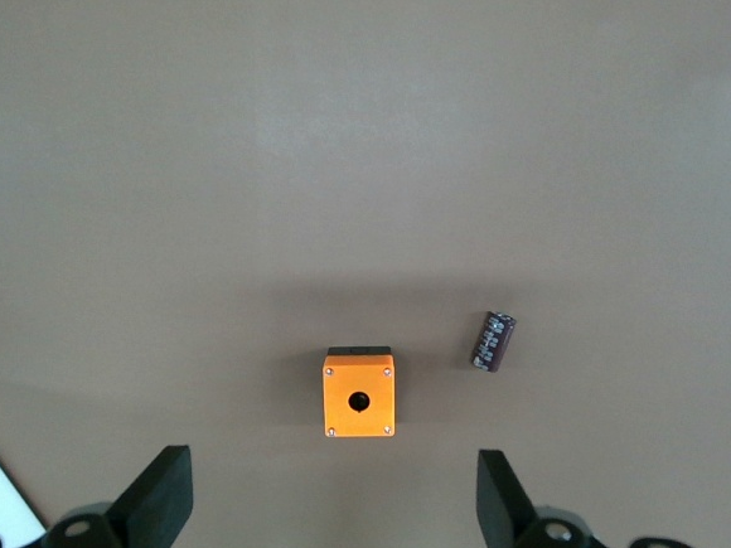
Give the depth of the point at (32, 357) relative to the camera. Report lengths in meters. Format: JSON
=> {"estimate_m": 0.56}
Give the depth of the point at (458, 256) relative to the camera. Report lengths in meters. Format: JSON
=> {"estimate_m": 0.53}
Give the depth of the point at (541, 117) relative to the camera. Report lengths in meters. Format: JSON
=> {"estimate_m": 0.50}
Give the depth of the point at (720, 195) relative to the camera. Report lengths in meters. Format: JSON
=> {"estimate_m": 0.52}
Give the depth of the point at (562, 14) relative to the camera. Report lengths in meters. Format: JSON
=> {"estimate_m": 0.49}
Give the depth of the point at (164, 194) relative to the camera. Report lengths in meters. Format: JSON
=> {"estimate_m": 0.52}
